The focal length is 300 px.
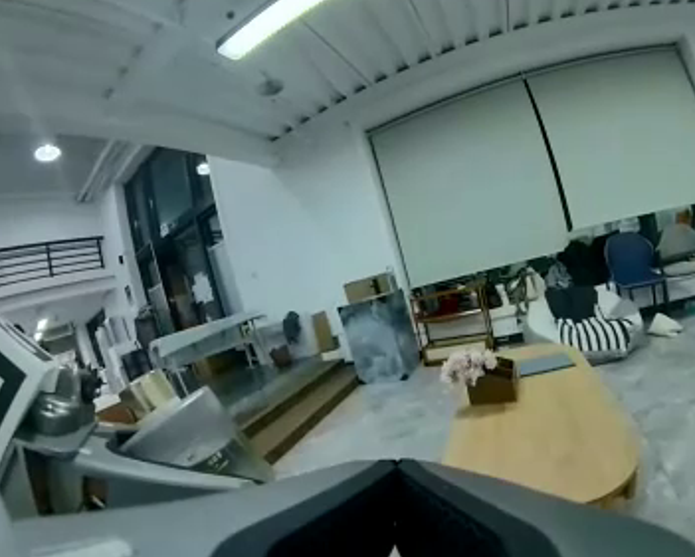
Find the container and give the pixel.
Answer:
(181, 431)

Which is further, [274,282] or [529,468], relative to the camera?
[274,282]

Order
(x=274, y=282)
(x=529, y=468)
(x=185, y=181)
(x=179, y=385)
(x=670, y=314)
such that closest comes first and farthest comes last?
(x=529, y=468) < (x=670, y=314) < (x=179, y=385) < (x=274, y=282) < (x=185, y=181)

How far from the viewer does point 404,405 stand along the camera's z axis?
1990mm

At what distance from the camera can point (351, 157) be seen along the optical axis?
10.229ft

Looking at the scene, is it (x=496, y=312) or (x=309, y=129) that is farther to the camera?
(x=309, y=129)

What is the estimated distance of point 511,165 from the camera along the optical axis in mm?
2451

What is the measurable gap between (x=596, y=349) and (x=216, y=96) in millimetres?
3582

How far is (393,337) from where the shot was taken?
251.1cm

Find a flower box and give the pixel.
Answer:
[494,379]

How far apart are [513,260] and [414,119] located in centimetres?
172.6

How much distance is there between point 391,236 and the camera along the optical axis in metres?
3.045

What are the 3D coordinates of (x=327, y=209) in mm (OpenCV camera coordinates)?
(-224, -764, 3320)

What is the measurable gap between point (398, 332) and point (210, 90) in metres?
2.672

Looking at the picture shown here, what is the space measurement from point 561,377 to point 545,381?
2.28 inches

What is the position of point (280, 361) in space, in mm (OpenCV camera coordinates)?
(-784, 933, 3343)

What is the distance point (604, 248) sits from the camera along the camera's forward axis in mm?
1987

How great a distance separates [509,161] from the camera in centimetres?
245.6

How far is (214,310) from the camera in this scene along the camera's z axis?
16.045ft
